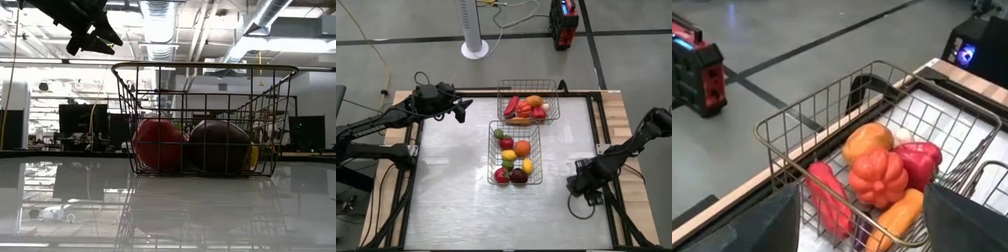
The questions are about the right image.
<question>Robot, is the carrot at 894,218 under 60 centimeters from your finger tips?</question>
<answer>Yes.</answer>
